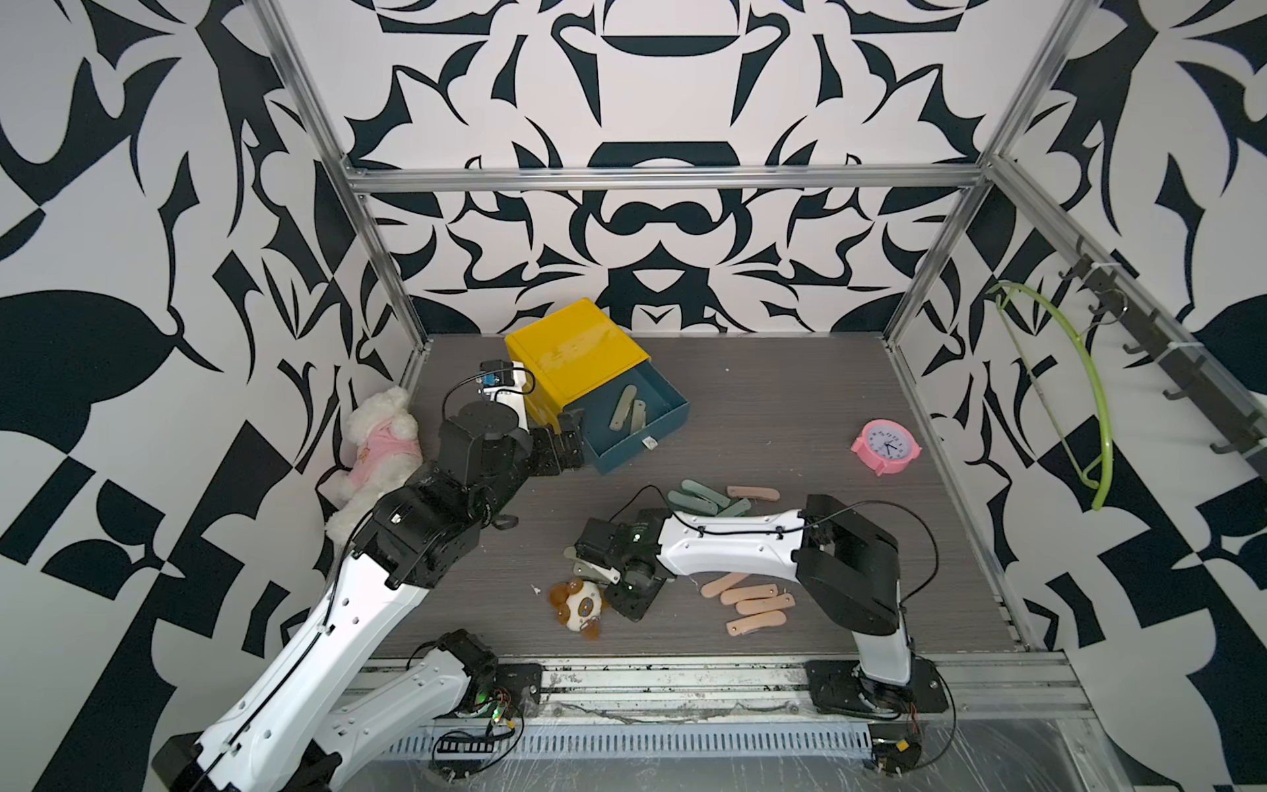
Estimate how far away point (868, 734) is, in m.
0.727
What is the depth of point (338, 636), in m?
0.405
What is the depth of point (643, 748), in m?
0.717
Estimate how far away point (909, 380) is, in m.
1.208
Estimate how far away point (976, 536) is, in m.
0.965
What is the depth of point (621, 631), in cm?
81.3
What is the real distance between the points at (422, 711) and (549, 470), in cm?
31.2
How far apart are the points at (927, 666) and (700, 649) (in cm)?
34.9
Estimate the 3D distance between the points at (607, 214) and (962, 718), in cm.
103.7
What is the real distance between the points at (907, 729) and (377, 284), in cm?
125.9
